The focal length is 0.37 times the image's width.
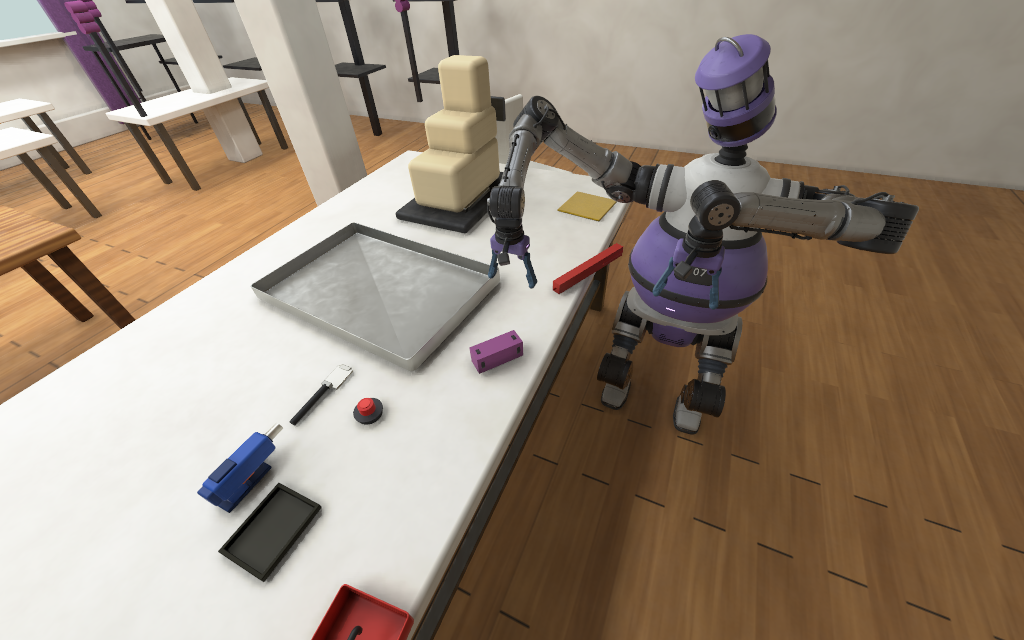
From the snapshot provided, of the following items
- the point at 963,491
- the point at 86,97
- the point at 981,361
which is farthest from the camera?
the point at 86,97

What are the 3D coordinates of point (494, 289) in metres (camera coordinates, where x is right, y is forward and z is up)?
(-0.060, 1.396, 0.105)

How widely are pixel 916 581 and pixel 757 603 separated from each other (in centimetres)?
55.4

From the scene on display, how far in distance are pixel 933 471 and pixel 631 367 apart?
1.273 metres

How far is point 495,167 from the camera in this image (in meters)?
1.868

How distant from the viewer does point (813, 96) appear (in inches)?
133.37

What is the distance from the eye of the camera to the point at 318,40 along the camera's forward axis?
2.025 meters

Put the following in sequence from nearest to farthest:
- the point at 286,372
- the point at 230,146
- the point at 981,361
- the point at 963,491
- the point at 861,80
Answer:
the point at 286,372
the point at 963,491
the point at 981,361
the point at 861,80
the point at 230,146

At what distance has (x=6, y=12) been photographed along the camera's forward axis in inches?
169.69

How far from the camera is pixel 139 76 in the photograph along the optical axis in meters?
5.476

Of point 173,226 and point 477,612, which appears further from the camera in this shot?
point 173,226

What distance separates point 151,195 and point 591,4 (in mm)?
4495

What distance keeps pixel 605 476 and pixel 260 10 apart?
256.7 cm

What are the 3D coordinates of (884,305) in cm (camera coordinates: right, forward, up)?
(215.4, 233.9, 8.4)

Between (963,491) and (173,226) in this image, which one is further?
(173,226)

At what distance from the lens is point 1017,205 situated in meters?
3.061

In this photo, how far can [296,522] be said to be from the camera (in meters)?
0.849

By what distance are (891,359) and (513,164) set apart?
2.295 metres

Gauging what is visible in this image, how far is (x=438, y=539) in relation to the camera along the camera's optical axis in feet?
2.683

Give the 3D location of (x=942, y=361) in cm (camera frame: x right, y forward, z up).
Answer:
(215.8, 202.8, -20.8)

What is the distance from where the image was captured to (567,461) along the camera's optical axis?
1731 millimetres

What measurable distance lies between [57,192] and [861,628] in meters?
6.129

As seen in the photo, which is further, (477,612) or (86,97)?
(86,97)
